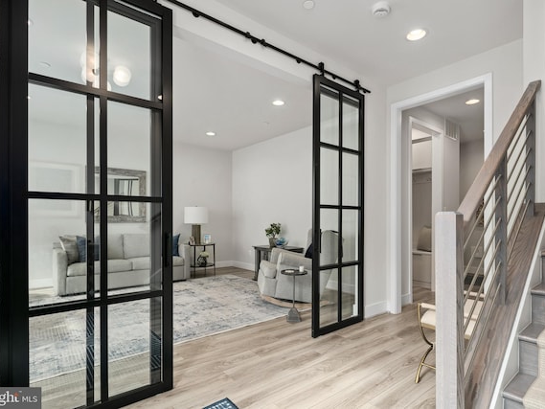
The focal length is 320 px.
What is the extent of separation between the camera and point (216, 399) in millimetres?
2031

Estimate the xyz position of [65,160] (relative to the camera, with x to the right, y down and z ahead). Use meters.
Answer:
(-1.15, -0.24, 1.81)

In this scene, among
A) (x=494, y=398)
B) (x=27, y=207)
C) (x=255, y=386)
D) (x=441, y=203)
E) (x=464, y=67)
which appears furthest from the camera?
(x=441, y=203)

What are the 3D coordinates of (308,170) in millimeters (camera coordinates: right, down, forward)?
(670, -611, 5799)

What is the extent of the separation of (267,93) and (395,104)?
1.58 meters

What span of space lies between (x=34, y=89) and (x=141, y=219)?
885 millimetres

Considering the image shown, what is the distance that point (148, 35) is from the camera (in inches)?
82.7

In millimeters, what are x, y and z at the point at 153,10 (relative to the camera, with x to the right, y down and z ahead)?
(-754, -1238, 2053)

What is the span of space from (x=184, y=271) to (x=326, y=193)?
11.9 feet

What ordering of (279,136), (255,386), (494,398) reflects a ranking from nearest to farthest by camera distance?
(494,398), (255,386), (279,136)

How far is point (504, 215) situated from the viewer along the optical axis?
4.84 feet

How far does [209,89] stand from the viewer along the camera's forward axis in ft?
13.1

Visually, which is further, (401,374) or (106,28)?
(401,374)

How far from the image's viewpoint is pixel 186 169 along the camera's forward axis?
6.94m

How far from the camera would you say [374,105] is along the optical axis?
12.2 feet

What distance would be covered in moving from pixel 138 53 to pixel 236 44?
76 centimetres

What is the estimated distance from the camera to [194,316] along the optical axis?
3757 millimetres

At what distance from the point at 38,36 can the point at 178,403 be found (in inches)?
87.2

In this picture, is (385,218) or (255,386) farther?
(385,218)

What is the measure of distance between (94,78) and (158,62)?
0.42 metres

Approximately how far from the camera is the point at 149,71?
2.12 metres

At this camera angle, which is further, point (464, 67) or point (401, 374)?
point (464, 67)

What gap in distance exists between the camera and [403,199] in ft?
14.3
